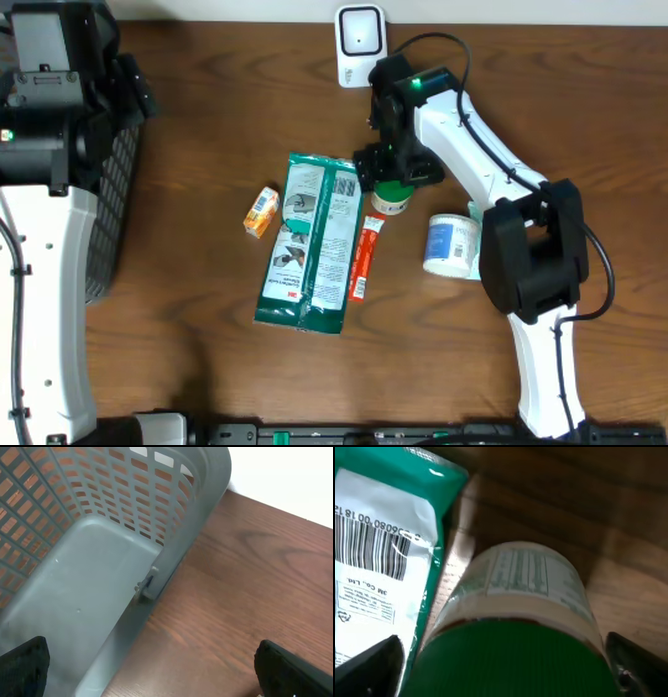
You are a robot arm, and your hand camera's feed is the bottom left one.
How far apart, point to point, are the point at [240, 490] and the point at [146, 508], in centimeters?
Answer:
It comes to 27.4 centimeters.
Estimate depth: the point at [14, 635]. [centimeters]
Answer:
Maybe 39.9 centimeters.
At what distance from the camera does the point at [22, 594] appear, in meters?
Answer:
Maybe 0.412 meters.
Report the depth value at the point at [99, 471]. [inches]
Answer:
Close to 13.4 inches.
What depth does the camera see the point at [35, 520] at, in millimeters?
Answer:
Its depth is about 368 millimeters.
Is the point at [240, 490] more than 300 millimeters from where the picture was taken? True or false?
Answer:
true
